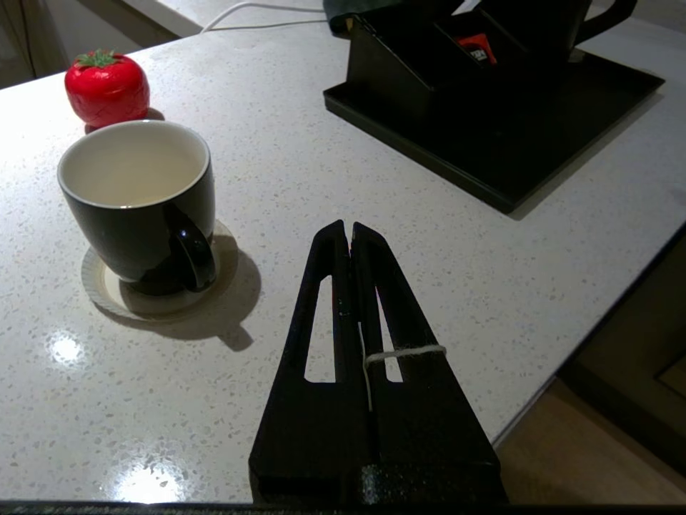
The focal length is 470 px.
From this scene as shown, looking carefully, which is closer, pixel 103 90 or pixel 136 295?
pixel 136 295

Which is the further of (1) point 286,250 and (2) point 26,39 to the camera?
(2) point 26,39

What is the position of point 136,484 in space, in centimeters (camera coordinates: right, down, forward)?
(-11.3, 12.4, 24.4)

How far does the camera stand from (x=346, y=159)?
46.0 centimetres

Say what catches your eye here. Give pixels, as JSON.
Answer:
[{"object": "cup", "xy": [139, 203]}, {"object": "string", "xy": [403, 352]}]

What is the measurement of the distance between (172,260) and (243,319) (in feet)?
0.218

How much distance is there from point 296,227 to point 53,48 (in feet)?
4.294

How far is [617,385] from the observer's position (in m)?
1.122

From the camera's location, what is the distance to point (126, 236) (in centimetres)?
26.7

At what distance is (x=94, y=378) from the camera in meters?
0.282

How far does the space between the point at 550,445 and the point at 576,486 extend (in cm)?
10.3

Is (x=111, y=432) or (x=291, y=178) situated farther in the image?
(x=291, y=178)

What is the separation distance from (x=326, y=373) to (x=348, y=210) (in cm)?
16.0

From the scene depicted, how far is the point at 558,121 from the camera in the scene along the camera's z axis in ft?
1.670

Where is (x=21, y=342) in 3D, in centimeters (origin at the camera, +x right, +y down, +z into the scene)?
(-21.6, 5.7, 29.3)

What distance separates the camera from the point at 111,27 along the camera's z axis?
36.10 inches

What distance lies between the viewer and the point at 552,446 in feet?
3.931

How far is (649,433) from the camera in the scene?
1.124m
